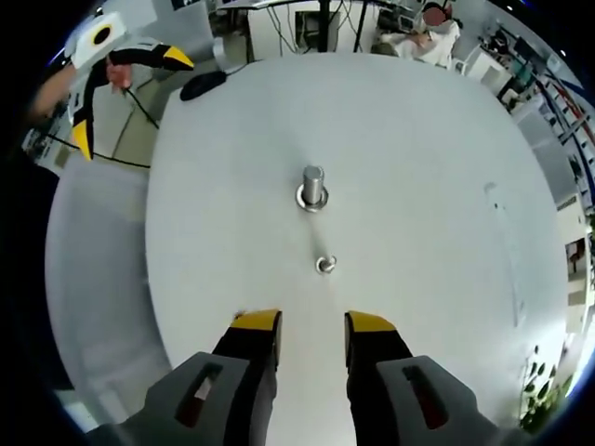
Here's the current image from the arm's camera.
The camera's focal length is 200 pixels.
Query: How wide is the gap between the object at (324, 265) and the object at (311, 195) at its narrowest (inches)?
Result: 1.9 inches.
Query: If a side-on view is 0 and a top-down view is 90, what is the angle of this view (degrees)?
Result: 73 degrees.
